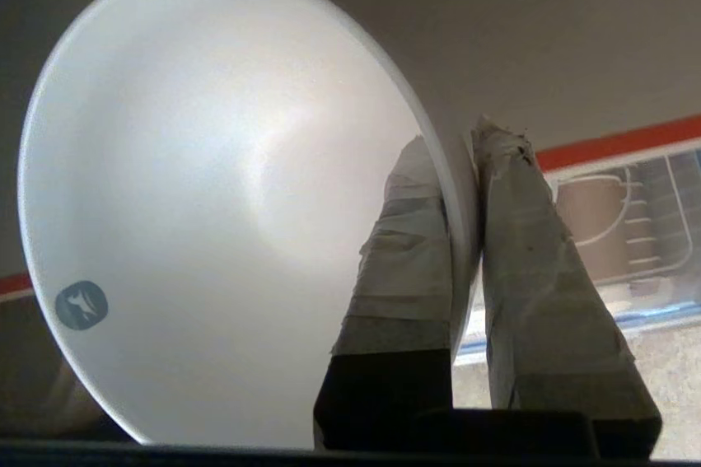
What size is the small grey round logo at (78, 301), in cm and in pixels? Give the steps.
Actual span ~ 1.3 cm
Opposite edges: (70, 285), (91, 326)
Span in the image = sqrt((91 - 70)**2 + (326 - 285)**2) = 46 px
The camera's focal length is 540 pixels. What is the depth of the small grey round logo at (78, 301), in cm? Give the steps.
Depth = focal length * actual span / span in the image = 540 * 1.3 / 46 = 15.3 cm
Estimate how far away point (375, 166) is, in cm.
16.1
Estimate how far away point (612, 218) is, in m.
0.428
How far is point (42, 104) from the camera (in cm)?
13.5
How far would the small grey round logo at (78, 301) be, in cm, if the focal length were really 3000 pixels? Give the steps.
Depth = focal length * actual span / span in the image = 3000 * 1.3 / 46 = 84.8 cm
